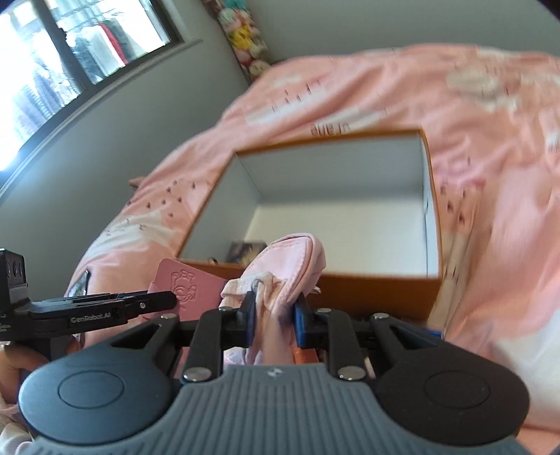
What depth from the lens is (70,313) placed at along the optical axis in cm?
13.7

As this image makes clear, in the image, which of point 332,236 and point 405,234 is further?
point 332,236

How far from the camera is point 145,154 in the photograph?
1396 mm

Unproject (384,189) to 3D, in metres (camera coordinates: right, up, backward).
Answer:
(0.171, 0.072, -0.386)

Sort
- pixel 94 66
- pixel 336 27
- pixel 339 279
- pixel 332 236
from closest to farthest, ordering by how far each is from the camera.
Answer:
pixel 339 279 → pixel 332 236 → pixel 94 66 → pixel 336 27

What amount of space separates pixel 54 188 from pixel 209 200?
1214 millimetres

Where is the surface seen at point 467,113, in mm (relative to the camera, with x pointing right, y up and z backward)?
(362, 230, -358)

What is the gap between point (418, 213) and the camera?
1.104 ft

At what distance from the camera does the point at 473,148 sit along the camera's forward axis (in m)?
0.336

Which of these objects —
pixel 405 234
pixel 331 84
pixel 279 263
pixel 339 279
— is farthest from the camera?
pixel 331 84

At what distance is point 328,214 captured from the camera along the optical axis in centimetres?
40.4

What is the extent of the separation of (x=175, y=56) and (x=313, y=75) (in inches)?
47.48

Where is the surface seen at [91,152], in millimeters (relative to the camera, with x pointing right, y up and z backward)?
(-1003, 450, -1108)

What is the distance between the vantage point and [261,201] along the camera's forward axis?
0.482 m

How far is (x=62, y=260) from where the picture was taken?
1052 mm

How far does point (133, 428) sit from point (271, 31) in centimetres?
232.6

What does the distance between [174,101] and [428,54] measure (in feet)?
4.905

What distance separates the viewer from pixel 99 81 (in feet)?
3.550

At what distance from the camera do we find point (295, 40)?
165.3 centimetres

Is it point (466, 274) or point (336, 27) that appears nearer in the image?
point (466, 274)

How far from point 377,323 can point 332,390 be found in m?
0.042

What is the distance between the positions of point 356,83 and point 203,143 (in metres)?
0.406

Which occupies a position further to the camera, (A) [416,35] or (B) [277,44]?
(B) [277,44]
